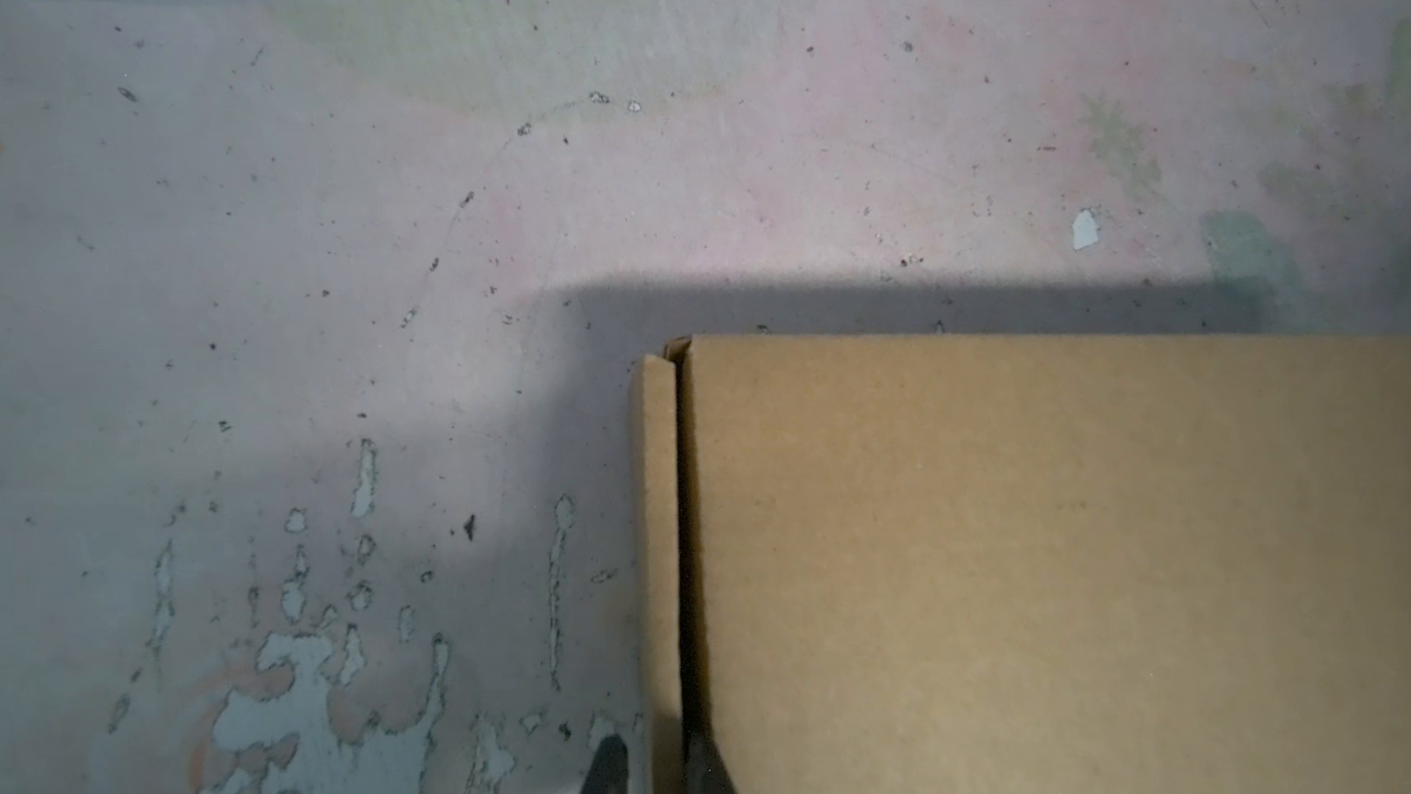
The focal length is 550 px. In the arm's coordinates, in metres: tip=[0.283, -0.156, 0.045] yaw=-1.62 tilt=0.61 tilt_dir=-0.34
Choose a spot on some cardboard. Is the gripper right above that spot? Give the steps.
Cardboard: at (1052, 593)
Where the gripper would land: (644, 760)
Error right in the image ≈ 0.086 m
Error up in the image ≈ 0.023 m
Image right, in the arm's axes = (cos(yaw), sin(yaw)) = (cos(-1.62), sin(-1.62)) = (-0.049, -0.999)
Image up, in the arm's axes = (-sin(yaw), cos(yaw)) = (0.999, -0.049)
Move = error right × image right + error up × image up = 0.086 × (-0.049, -0.999) + 0.023 × (0.999, -0.049) = (0.019, -0.087) m
Target = tip + move = (0.283, -0.156) + (0.019, -0.087) = (0.302, -0.243) m
Distance to move = √(0.019² + (-0.087)²) = 0.089 m
Lined up (within 0.02 m)? 0.089 ≥ 0.02, so no
